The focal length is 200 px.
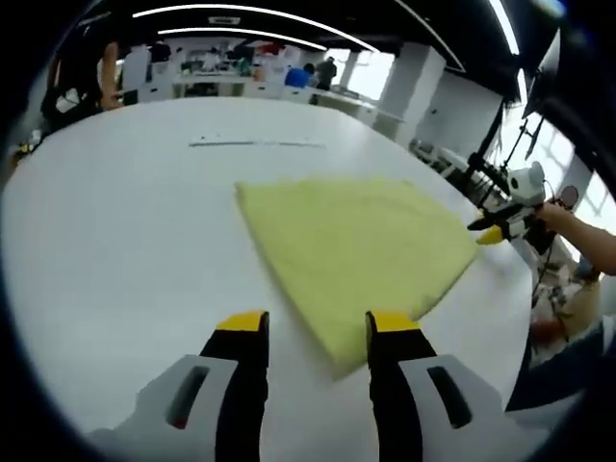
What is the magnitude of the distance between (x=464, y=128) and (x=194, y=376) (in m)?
5.11

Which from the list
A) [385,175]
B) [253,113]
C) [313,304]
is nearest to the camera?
[313,304]

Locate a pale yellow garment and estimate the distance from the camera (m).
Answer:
(356, 250), 0.202 m

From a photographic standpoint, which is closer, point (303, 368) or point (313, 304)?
point (303, 368)

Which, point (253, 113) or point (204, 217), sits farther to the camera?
point (253, 113)

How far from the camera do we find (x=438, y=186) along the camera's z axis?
1.644ft

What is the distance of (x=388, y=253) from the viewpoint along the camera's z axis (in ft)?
0.70

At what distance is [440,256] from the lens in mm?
242

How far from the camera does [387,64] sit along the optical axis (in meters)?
3.73

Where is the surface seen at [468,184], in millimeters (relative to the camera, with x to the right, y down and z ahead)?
(650, -181, 688)

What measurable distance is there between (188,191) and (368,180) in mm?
283

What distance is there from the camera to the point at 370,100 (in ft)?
14.12

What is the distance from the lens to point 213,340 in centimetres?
7.3

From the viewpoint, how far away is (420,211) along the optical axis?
321mm

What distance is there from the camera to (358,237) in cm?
21.9

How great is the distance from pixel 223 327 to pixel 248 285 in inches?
2.50

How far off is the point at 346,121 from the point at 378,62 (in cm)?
517.4

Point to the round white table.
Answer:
(126, 242)

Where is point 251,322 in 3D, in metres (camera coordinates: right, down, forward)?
(-0.032, 0.047, 0.089)
